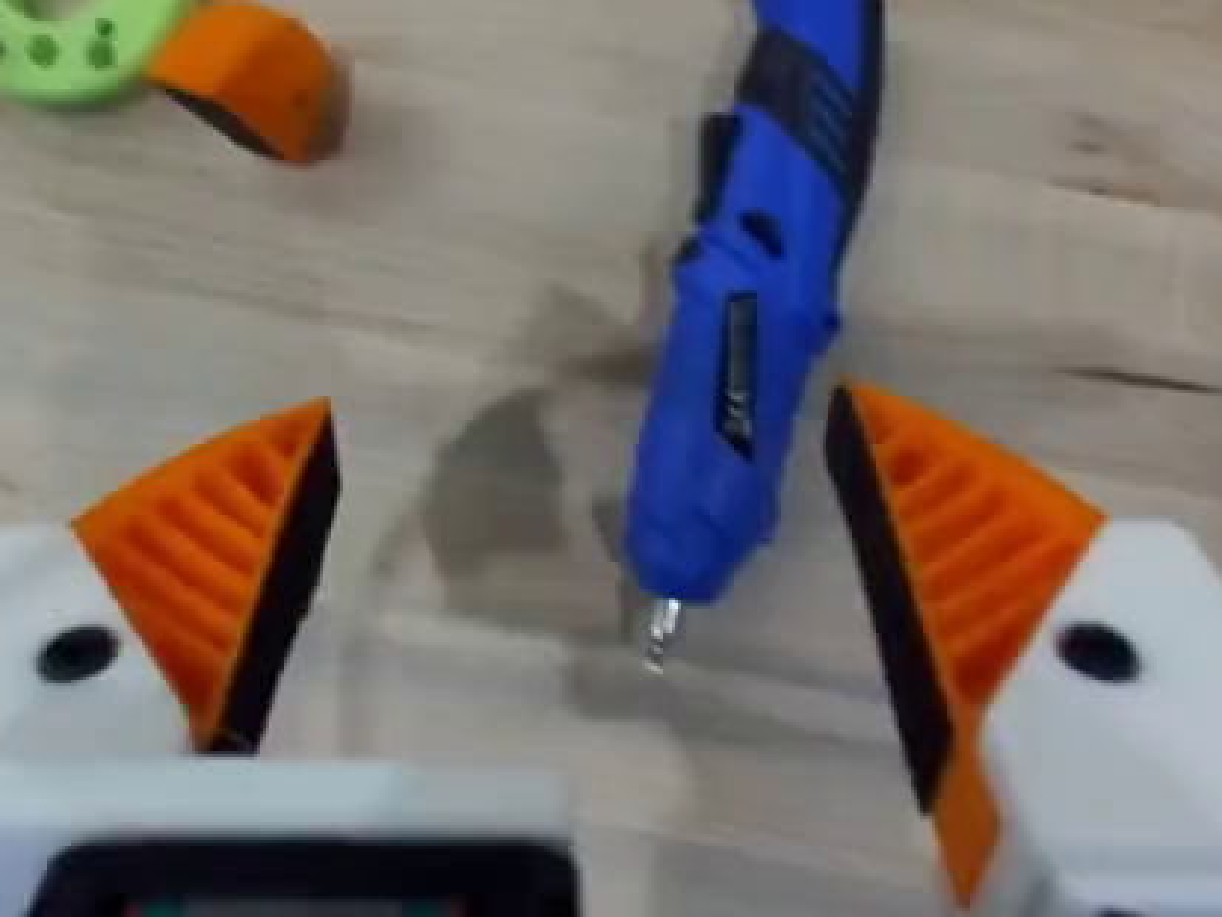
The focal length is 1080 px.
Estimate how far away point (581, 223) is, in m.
0.369
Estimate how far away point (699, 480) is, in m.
0.323
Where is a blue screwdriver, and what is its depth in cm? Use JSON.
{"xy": [753, 329], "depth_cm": 32.4}
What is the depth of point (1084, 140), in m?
0.366
